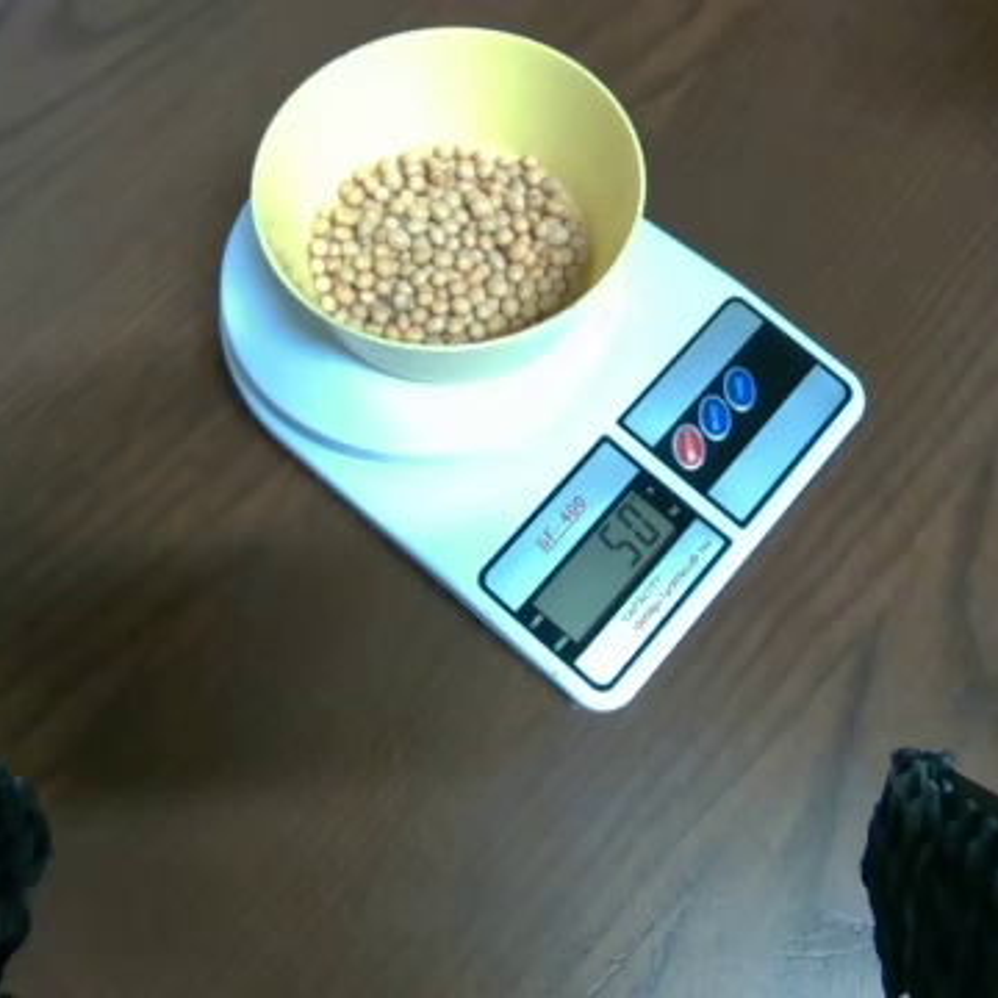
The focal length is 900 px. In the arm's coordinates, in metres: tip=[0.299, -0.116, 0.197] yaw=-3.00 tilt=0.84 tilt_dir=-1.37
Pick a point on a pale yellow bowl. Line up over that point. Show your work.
Pale yellow bowl: at (444, 84)
Where the gripper would land: (497, 849)
Offset right in the image: about -0.014 m
Offset up in the image: about 0.240 m
Image right, in the arm's axes = (cos(yaw), sin(yaw)) = (cos(-3.00), sin(-3.00)) = (-0.990, -0.141)
Image up, in the arm's axes = (-sin(yaw), cos(yaw)) = (0.141, -0.990)
Move = offset right * image right + offset up * image up = -0.014 * (-0.990, -0.141) + 0.240 * (0.141, -0.990) = (0.048, -0.236) m
Target = tip + move = (0.299, -0.116) + (0.048, -0.236) = (0.347, -0.352) m
Length of the move = sqrt(0.048^2 + (-0.236)^2) = 0.241 m
Already lined up (within 0.02 m)? 0.241 >= 0.02, so no
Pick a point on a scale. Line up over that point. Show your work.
Scale: at (580, 483)
Where the gripper would land: (497, 849)
Offset right in the image: about 0.029 m
Offset up in the image: about 0.114 m
Image right, in the arm's axes = (cos(yaw), sin(yaw)) = (cos(-3.00), sin(-3.00)) = (-0.990, -0.141)
Image up, in the arm's axes = (-sin(yaw), cos(yaw)) = (0.141, -0.990)
Move = offset right * image right + offset up * image up = 0.029 * (-0.990, -0.141) + 0.114 * (0.141, -0.990) = (-0.013, -0.117) m
Target = tip + move = (0.299, -0.116) + (-0.013, -0.117) = (0.286, -0.233) m
Length of the move = sqrt((-0.013)^2 + (-0.117)^2) = 0.118 m
Already lined up (within 0.02 m)? 0.118 >= 0.02, so no
